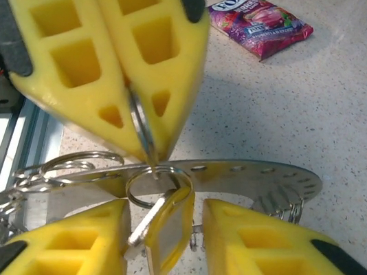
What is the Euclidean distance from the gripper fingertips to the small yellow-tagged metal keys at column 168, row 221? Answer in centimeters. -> approximately 0.6 centimetres
